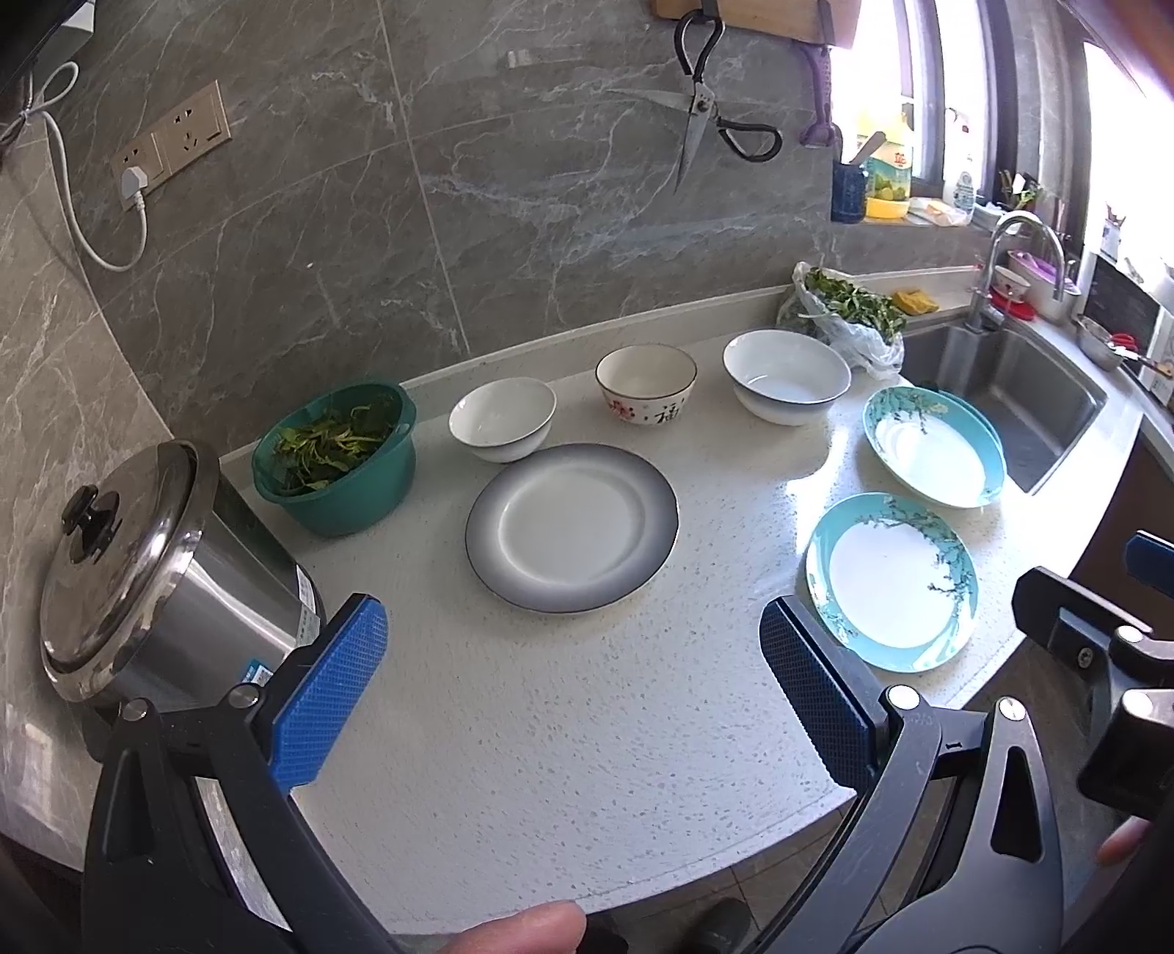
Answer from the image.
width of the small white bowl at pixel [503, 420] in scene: 11.2 cm
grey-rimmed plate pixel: [573, 527]
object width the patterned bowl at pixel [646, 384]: 11.2 cm
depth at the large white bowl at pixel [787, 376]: 52.4 cm
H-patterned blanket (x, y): no H-patterned blanket in this image
